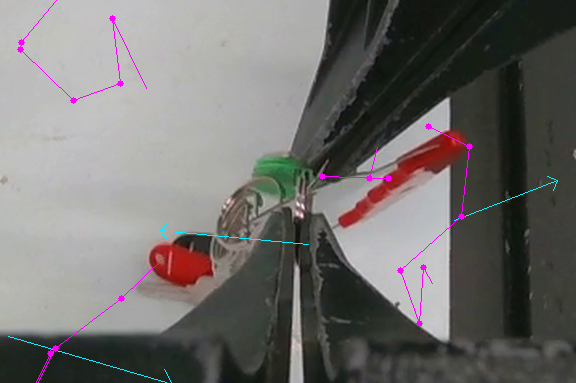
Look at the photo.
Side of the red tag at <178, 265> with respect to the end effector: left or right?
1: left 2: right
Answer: 1: left
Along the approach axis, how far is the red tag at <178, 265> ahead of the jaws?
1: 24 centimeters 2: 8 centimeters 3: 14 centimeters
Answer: 2: 8 centimeters
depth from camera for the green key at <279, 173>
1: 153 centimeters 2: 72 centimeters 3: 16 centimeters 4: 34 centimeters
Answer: 3: 16 centimeters
